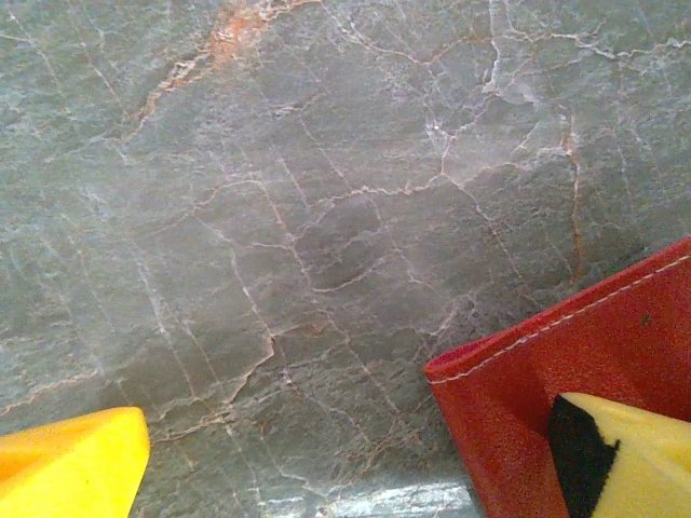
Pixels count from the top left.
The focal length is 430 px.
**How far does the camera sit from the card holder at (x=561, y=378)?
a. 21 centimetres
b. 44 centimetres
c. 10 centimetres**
c.

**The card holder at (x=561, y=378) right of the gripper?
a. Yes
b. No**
a.

